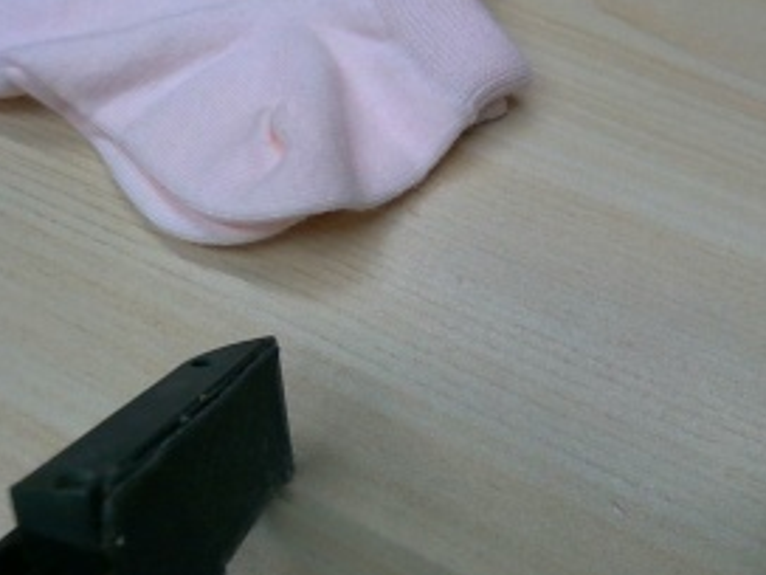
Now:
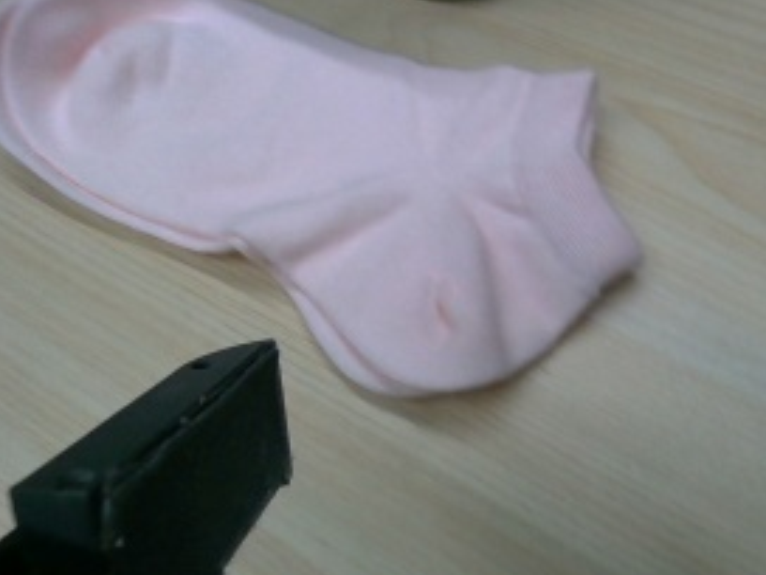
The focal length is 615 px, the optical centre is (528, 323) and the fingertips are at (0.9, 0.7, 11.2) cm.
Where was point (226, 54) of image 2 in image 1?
out of view
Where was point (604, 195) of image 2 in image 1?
[481, 4]
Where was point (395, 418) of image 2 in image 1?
[221, 276]
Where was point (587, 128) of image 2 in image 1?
out of view
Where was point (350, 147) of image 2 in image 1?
out of view
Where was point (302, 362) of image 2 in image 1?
[106, 219]
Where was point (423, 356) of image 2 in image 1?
[248, 186]
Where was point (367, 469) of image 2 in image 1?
[181, 336]
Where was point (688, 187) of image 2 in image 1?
[589, 13]
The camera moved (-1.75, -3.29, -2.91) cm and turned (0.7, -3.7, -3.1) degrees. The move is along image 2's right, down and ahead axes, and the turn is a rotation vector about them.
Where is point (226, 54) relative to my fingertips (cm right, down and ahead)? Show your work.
Match in image 1: out of view, so can't triangulate
Depth by eye: about 20.0 cm
Right of the camera = (x - centre x) * depth / focal length = (226 - 528) * 20.0 / 615 = -9.8 cm
Down from the camera = (y - centre y) * depth / focal length = (54 - 323) * 20.0 / 615 = -8.7 cm
Offset = (right, down, depth) - fingertips = (-9.8, -8.7, 20.0) - (0.9, 0.7, 11.2) = (-10.7, -9.4, 8.8) cm
Between the fingers? no
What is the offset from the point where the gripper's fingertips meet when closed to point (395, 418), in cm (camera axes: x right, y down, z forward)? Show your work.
Match in image 1: (221, 276)
Lens distortion: small
Corrected for the turn = (221, 276) rotated by (-0.7, 3.7, 3.1) degrees = (272, 270)
Shift in y = 270 - 418 = -148 px
Pixels from centre = 270 - 323 = -53 px
Depth = (focal length * move down - pixels from centre * move ahead) / shift = (615 * (-3.29) - (-53) * (-2.91)) / (-148) = (-2023.35 - 154.23) / (-148) = -2177.58 / (-148) = 14.7 cm
Right of the camera = (x - centre x) * depth / focal length = (395 - 528) * 14.7 / 615 = -3.2 cm
Down from the camera = (y - centre y) * depth / focal length = (418 - 323) * 14.7 / 615 = 2.3 cm
Offset = (right, down, depth) - fingertips = (-3.2, 2.3, 14.7) - (0.9, 0.7, 11.2) = (-4.1, 1.6, 3.5) cm
Between the fingers? no
